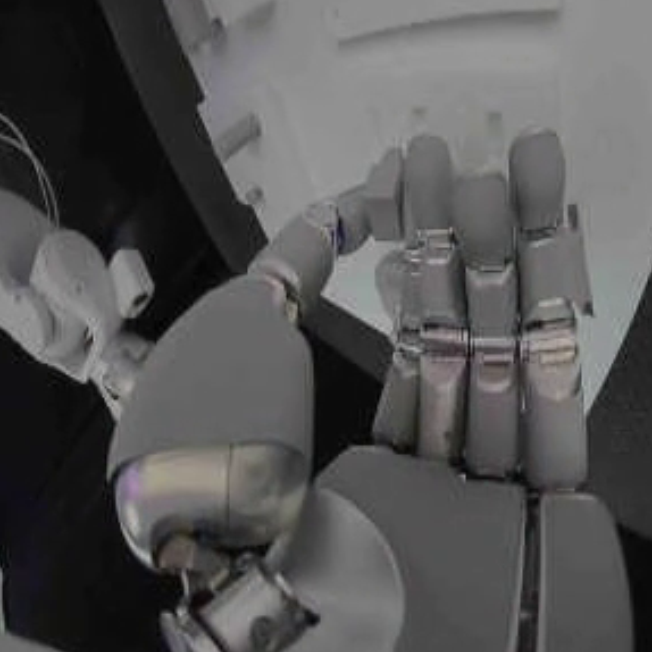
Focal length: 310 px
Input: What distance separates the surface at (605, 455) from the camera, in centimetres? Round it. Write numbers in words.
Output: Eighteen centimetres
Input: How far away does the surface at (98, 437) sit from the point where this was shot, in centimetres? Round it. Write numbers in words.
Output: One hundred twenty-two centimetres
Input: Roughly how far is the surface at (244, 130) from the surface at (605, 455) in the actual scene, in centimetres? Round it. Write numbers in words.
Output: Thirty-six centimetres
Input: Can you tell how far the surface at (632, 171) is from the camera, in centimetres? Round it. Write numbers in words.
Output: Eight centimetres
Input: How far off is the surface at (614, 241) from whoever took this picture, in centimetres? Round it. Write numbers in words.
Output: Ten centimetres
